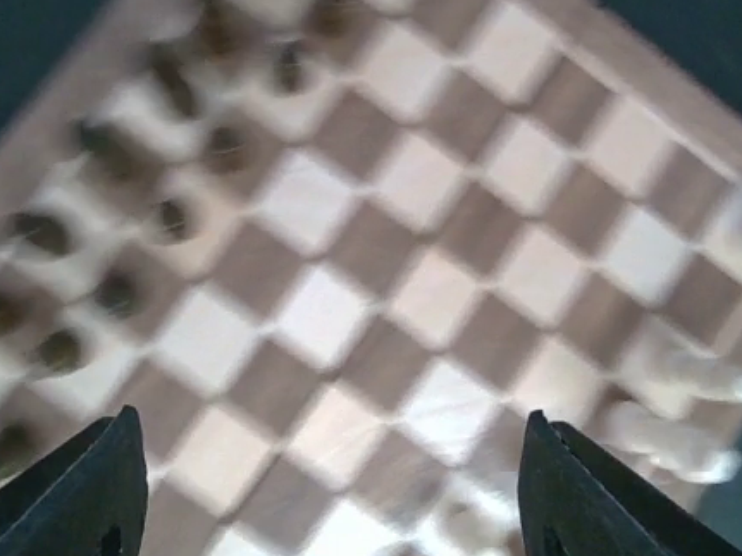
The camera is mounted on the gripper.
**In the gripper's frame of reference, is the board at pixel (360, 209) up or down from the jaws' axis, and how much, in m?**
0.032 m down

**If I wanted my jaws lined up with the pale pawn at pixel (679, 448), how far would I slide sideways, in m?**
0.107 m to the right

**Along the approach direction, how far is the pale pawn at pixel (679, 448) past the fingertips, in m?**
about 0.089 m

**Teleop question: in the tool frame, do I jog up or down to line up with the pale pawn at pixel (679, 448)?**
down

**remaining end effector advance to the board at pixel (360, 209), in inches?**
about 6.0 in

